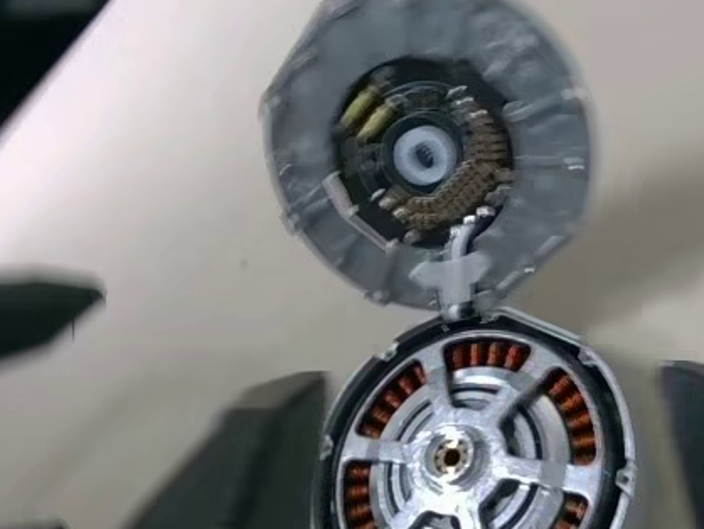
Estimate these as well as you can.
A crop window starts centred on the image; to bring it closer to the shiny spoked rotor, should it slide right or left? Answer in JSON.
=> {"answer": "right"}
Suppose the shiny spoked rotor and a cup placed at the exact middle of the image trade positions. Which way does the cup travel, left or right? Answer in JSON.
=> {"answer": "right"}
